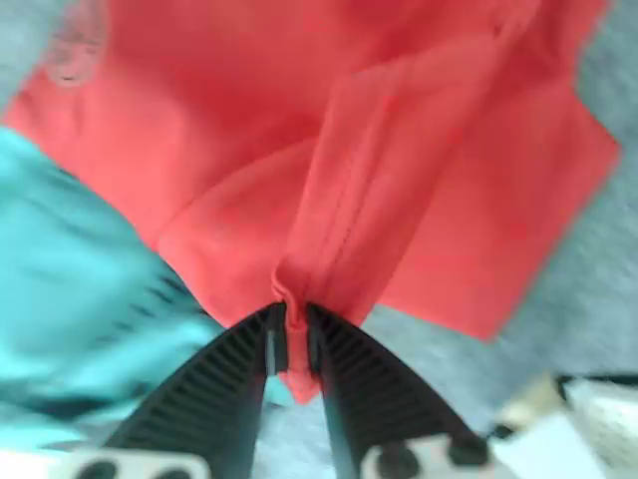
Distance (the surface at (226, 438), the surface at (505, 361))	0.190 m
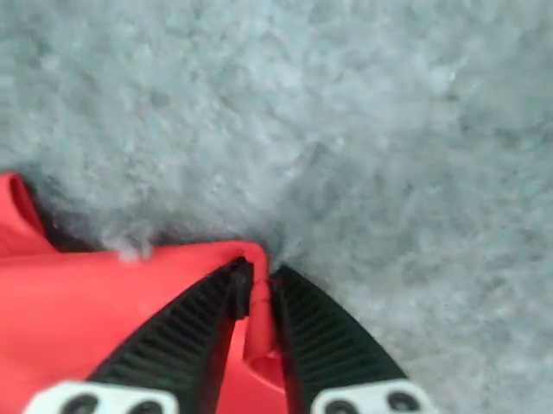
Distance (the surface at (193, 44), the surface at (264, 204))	0.042 m
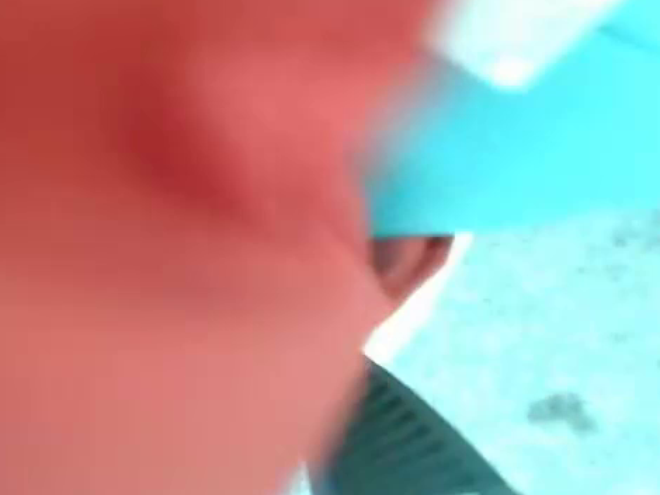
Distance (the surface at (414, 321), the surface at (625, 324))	0.050 m
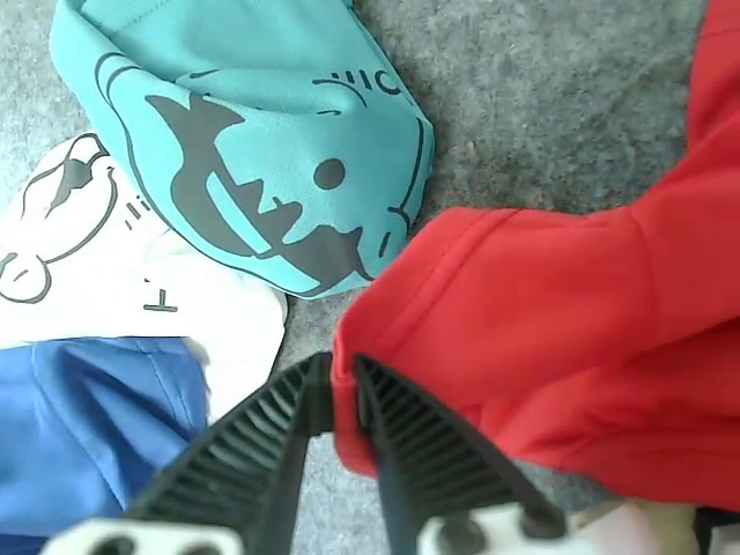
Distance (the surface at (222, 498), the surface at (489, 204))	0.164 m
